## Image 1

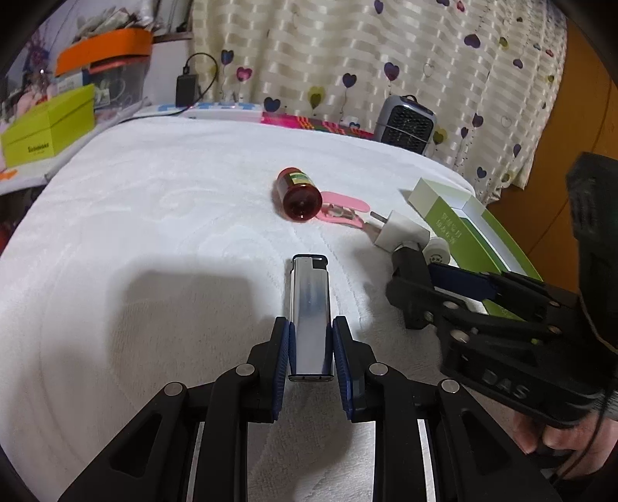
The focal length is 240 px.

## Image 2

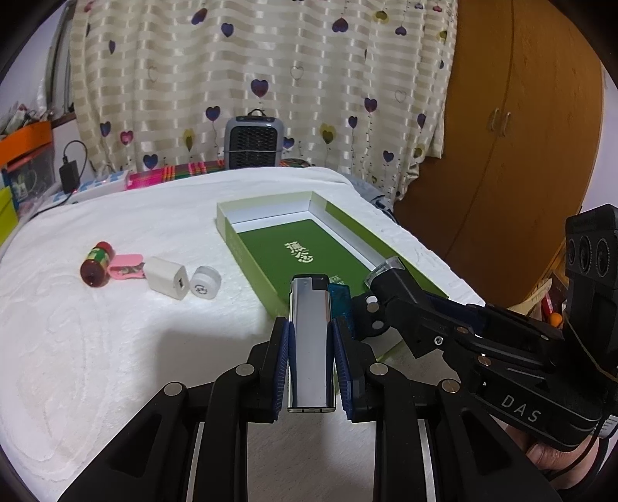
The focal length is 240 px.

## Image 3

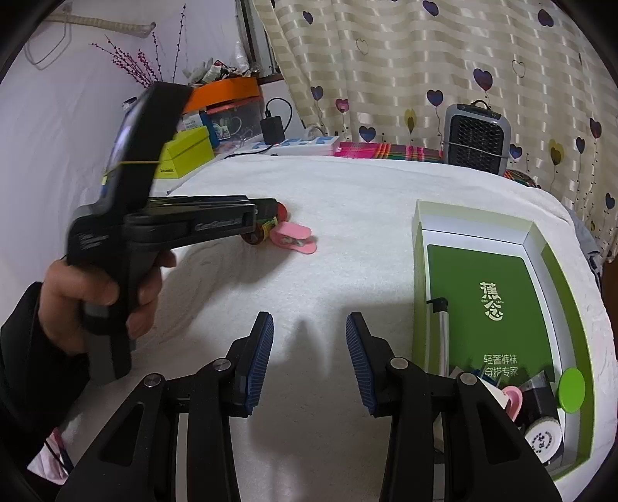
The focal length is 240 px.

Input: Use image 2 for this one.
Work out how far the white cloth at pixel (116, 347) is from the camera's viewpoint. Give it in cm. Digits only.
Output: 14.2
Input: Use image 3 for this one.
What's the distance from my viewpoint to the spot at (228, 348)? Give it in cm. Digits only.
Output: 16.6
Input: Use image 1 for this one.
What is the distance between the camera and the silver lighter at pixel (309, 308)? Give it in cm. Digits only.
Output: 12.2
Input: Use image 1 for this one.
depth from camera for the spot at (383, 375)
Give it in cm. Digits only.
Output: 7.2
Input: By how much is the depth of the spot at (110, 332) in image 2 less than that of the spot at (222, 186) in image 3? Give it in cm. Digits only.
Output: 23.3
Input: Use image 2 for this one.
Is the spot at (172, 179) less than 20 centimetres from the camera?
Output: no
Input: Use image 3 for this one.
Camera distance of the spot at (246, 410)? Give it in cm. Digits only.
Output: 5.9
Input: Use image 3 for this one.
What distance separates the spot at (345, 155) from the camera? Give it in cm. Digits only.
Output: 45.6
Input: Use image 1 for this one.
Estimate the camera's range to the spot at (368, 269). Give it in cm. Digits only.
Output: 18.0
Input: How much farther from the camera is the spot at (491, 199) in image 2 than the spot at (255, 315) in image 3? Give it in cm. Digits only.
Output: 47.4
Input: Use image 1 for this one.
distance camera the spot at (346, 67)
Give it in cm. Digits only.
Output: 47.4
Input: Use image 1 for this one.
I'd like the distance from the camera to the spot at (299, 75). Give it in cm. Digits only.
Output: 49.9
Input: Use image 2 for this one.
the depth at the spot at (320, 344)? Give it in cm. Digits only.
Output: 10.7
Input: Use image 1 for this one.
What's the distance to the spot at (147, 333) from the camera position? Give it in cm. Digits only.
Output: 10.3
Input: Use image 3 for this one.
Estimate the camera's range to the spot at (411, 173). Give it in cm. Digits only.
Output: 31.8
